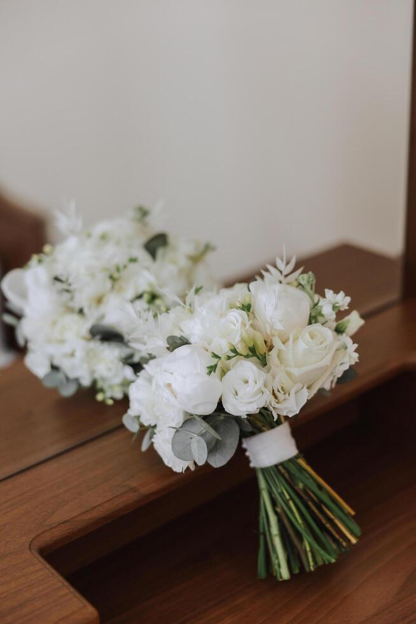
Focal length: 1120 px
Along whichever side is longest, how long is the white ribbon wrap?
1: 0.053 m 2: 0.106 m
Answer:
1
Any idea how wide the white flower at (189, 380) is?
1: 0.069 m 2: 0.049 m 3: 0.098 m
Answer:
1
How about the bridal bouquet at (250, 401), does it exceed 0.1 m across?
1: No 2: Yes
Answer:
2
Give me the range from the camera to the white flower at (189, 380).
1: 1.089 m 2: 0.540 m 3: 0.268 m 4: 0.133 m
Answer:
1
